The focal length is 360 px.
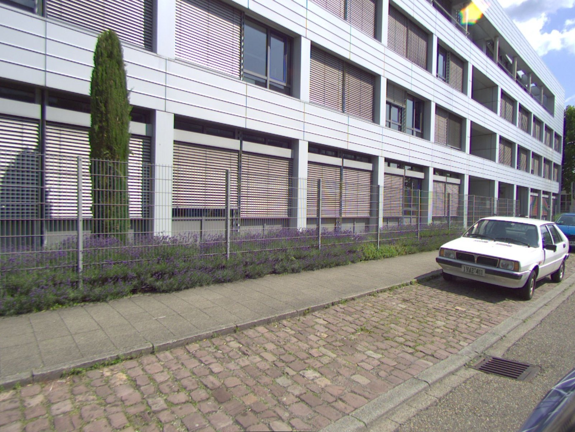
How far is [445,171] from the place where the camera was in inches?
798

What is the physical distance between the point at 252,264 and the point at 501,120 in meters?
25.9

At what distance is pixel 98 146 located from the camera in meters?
6.17

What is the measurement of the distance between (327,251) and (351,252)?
0.88 meters

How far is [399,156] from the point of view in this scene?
16.0 meters

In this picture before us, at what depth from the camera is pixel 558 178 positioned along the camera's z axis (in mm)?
41260

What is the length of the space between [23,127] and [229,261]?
4.65 metres

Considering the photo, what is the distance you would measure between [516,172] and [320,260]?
2773 centimetres

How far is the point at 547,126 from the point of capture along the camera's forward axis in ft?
123

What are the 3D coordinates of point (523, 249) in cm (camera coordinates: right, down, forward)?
(436, 59, 675)

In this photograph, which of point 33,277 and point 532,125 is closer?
point 33,277

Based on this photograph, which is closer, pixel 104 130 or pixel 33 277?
pixel 33 277

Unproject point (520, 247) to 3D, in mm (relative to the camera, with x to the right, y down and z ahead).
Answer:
(4355, 573, 6831)

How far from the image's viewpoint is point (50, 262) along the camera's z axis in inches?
184

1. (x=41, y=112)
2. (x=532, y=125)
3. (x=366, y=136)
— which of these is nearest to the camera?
(x=41, y=112)

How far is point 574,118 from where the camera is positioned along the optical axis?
146 ft

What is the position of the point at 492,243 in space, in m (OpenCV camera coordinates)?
(4.38, 0.56, 7.80)

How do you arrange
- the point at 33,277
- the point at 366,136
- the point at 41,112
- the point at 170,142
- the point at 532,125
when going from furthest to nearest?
the point at 532,125
the point at 366,136
the point at 170,142
the point at 41,112
the point at 33,277

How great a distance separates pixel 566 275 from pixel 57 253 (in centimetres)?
1022

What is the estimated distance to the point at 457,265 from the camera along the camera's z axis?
7026mm

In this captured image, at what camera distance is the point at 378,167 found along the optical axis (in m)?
14.9

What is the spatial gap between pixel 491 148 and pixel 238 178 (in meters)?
22.7

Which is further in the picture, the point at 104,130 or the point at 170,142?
the point at 170,142
